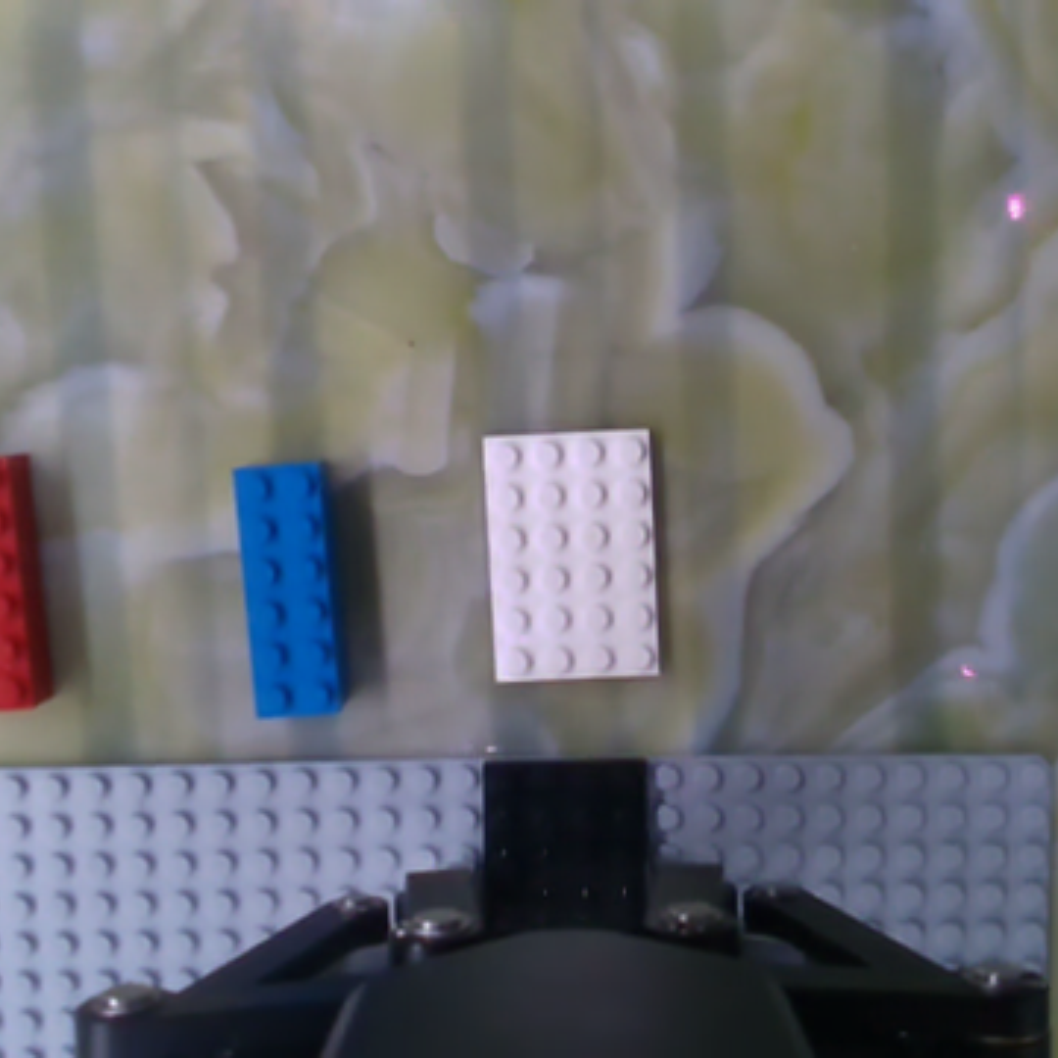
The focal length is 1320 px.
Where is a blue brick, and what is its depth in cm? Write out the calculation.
Pixel: (295, 633)
Edge pixels: (278, 464), (303, 716)
Apparent size = sqrt((303 - 278)**2 + (716 - 464)**2) = 253 px
Real size ~ 4.8 cm
Distance = focal length * real size / apparent size = 1320 * 4.8 / 253 = 25.0 cm
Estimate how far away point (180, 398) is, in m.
0.256
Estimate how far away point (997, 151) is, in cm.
25.3
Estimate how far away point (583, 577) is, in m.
0.257
